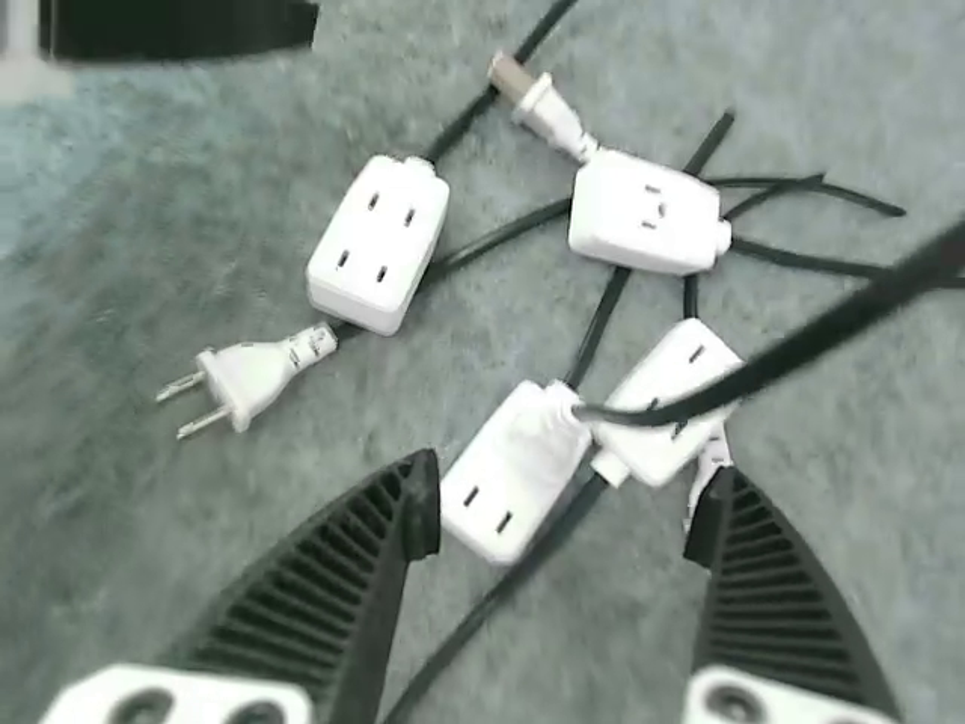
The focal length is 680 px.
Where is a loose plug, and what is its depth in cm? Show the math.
Position in the image: (249, 379)
Edges: (224, 349), (271, 402)
Apparent span = √((271 − 224)² + (402 − 349)²) = 71 px
Real span ≈ 2.0 cm
Depth = focal length × real span ÷ apparent span = 680 × 2.0 ÷ 71 = 19.2 cm
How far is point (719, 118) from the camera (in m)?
0.27
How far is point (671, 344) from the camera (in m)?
0.22
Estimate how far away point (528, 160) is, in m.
0.25
